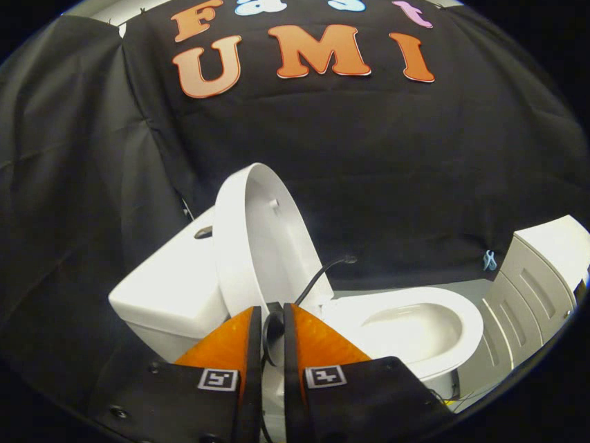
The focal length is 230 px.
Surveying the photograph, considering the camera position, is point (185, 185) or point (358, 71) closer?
point (358, 71)

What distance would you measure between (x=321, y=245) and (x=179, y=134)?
937 mm

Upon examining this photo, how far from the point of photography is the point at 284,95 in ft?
2.577

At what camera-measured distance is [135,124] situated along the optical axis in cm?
74.4

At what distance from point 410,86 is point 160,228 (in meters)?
1.339

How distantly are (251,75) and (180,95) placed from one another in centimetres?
35.3

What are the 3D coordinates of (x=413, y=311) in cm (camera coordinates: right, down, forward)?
(30.0, 25.4, 46.7)

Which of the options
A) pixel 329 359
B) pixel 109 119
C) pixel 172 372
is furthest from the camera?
pixel 109 119

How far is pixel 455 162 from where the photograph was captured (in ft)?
2.746

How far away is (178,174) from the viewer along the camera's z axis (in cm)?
96.4

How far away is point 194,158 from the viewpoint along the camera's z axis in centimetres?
95.7

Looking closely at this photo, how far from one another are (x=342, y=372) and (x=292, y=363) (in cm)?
2.4

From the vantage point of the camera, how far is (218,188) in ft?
3.347

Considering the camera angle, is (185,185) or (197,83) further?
(185,185)

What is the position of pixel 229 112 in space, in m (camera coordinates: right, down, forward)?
(-0.266, -0.536, 0.836)

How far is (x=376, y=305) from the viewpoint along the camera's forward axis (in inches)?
18.43

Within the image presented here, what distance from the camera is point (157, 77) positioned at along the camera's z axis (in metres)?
0.732

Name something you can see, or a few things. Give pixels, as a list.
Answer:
- toilet lid (254, 239)
- bowl (410, 325)
- cistern (167, 286)
